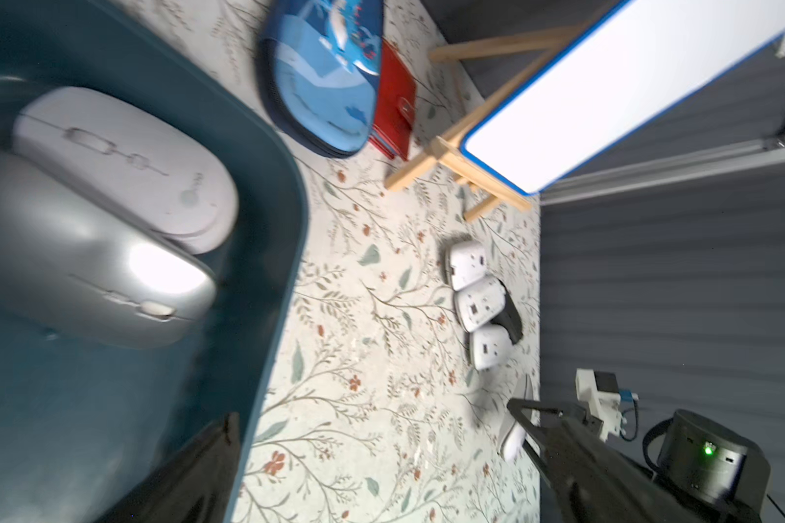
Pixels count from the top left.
A scan reads the image's pixels row by row starting from the top. Which does it reach first, the grey mouse at pixel [34, 249] or the white mouse at pixel [112, 151]?
=> The white mouse
To crop the white mouse at pixel [112, 151] out of the photo while keeping the grey mouse at pixel [34, 249], which edge should you trim from: top or bottom?
=> Top
Sliding the grey mouse at pixel [34, 249] straight sideways out of the frame, which way is the longer trip, right or left?
=> Right
